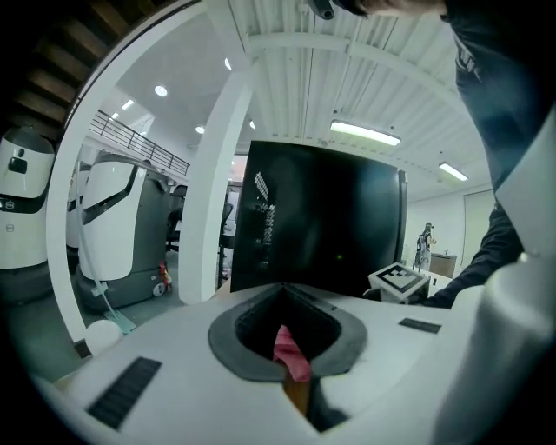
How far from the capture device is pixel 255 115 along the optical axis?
1743mm

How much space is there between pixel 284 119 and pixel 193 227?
2403mm

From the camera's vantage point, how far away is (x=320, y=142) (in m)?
2.118

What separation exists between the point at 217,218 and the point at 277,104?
209.2 centimetres

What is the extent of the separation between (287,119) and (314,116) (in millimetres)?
502

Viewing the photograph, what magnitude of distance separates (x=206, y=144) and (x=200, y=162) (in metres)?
0.167

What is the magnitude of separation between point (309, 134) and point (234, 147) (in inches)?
79.75

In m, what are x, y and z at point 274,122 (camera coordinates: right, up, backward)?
(-0.110, 1.922, -2.213)

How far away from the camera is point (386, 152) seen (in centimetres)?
235.7

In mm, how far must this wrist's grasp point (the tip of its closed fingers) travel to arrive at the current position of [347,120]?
2751

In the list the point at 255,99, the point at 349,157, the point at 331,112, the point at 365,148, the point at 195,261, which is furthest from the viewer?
the point at 365,148

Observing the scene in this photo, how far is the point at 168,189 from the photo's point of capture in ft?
3.042

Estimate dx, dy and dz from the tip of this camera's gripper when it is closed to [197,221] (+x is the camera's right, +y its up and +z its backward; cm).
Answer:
(-65.8, 4.6, -81.8)

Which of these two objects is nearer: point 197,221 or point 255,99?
point 197,221

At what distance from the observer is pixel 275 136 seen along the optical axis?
8.659 ft

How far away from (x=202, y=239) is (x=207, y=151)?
729 mm

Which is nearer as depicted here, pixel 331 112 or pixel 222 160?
pixel 222 160

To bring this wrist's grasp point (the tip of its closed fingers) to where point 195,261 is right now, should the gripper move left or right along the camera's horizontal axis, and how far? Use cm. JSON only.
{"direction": "left", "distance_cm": 68.3}

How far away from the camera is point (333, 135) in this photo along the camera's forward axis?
2.318 metres

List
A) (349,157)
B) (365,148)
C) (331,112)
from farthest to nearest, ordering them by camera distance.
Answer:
(365,148) → (331,112) → (349,157)

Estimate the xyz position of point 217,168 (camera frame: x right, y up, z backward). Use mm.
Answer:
(-501, 415, -945)

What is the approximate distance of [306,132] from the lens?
2.397 metres

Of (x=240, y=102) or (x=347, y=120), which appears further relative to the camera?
(x=347, y=120)

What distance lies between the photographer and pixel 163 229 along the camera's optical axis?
918 mm

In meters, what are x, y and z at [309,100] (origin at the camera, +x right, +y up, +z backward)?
(0.451, 1.865, -1.590)

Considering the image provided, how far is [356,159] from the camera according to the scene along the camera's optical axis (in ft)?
0.790
